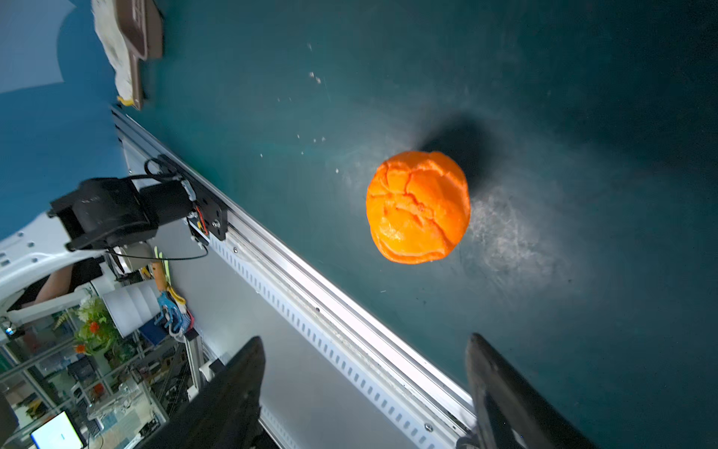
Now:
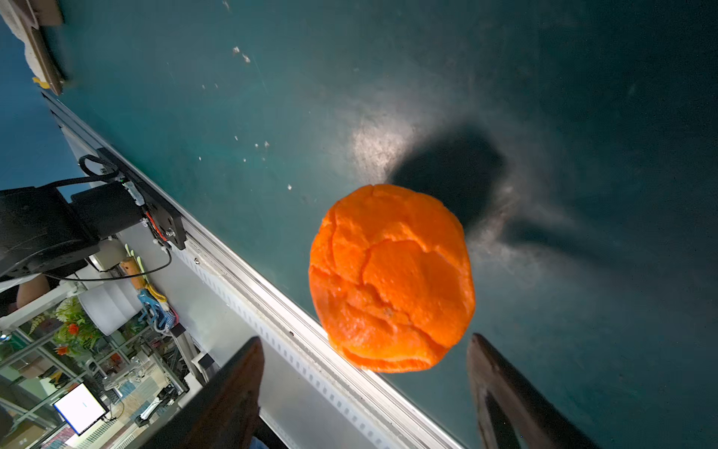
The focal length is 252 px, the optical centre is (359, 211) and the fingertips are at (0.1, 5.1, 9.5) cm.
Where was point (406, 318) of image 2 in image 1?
[431, 213]
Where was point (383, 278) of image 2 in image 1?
[418, 188]
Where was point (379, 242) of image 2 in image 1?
[416, 170]
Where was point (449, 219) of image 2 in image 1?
[453, 162]
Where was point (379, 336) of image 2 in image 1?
[413, 227]
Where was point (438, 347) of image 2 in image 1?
[449, 242]
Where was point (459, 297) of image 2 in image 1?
[461, 204]
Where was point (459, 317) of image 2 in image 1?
[461, 216]
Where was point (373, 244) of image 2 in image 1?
[413, 170]
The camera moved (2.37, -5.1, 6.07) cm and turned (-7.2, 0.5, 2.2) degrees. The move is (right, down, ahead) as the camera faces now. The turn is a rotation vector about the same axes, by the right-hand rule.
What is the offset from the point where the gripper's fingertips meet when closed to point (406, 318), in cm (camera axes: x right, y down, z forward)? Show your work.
Same point in image 1: (431, 213)
Lens distortion: small
Without the rotation = (431, 213) rotated by (7.2, -0.5, -2.2) degrees = (429, 178)
Shift in y = 178 − 318 = -140 px
Pixels from centre = 178 − 211 = -33 px
Depth = (focal length × move down − pixels from centre × move ahead) / shift = (252 × (-5.1) − (-33) × 6.07) / (-140) = (-1285.2 − (-200.31)) / (-140) = -1084.89 / (-140) = 7.7 cm
Right of the camera ≈ 1.5 cm
Down from the camera ≈ 3.1 cm
Offset = (right, down, depth) − fingertips = (1.5, 3.1, 7.7) − (0.1, 5.1, 9.5) = (1.4, -2.0, -1.8) cm
Between the fingers? no
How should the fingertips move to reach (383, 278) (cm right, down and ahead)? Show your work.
Same point in image 1: (418, 188)
Lens distortion: small
Without the rotation = (418, 188) rotated by (7.2, -0.5, -2.2) degrees = (415, 153)
Shift in y = 153 − 278 = -125 px
Pixels from centre = 153 − 211 = -58 px
Depth = (focal length × move down − pixels from centre × move ahead) / shift = (252 × (-5.1) − (-58) × 6.07) / (-125) = (-1285.2 − (-352.06)) / (-125) = -933.14 / (-125) = 7.5 cm
Right of the camera = (x − centre x) × depth / focal length = (383 − 359) × 7.5 / 252 = 0.7 cm
Down from the camera = (y − centre y) × depth / focal length = (278 − 211) × 7.5 / 252 = 2.0 cm
Offset = (right, down, depth) − fingertips = (0.7, 2.0, 7.5) − (0.1, 5.1, 9.5) = (0.6, -3.1, -2.0) cm
Between the fingers? no
